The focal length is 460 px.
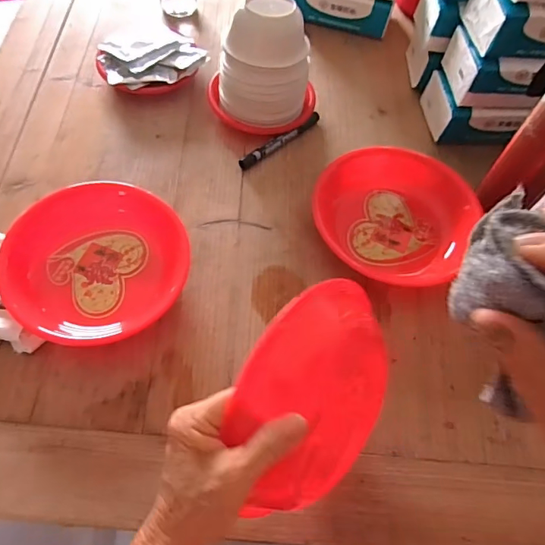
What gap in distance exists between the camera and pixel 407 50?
2.425ft

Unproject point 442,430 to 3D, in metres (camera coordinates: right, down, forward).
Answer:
(0.161, 0.152, 0.453)

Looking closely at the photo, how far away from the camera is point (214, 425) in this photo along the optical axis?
0.924ft

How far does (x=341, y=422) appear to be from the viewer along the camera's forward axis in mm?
337

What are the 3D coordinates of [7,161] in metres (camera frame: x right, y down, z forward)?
(-0.336, -0.141, 0.566)

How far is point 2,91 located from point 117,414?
1.603 ft

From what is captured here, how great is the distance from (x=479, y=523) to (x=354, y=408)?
0.598ft

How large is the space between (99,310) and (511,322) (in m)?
0.40

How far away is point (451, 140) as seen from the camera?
630 mm

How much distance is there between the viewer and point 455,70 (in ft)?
1.96

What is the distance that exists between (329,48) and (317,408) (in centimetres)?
61.5

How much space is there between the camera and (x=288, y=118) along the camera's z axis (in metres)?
0.62

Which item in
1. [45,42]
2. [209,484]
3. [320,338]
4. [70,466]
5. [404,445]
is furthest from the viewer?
[45,42]

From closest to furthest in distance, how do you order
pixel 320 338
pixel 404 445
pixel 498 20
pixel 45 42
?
pixel 320 338
pixel 404 445
pixel 498 20
pixel 45 42

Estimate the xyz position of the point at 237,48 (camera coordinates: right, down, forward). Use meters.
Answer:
(-0.043, -0.268, 0.567)

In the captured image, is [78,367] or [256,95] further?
[256,95]

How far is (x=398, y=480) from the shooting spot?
1.403 ft

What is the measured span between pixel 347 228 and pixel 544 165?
0.21 m

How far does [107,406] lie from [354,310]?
256mm

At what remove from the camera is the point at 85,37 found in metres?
0.70

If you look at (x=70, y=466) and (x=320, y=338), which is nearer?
(x=320, y=338)

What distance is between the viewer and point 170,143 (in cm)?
60.8
